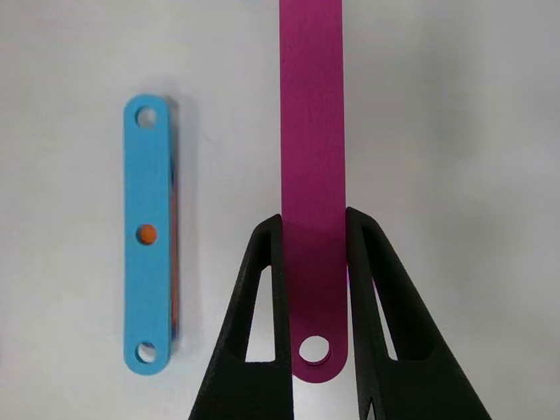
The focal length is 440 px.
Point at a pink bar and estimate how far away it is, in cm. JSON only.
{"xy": [311, 37], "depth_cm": 12.5}
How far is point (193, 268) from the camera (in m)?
0.195
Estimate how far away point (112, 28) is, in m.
0.199
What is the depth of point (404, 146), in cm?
18.6
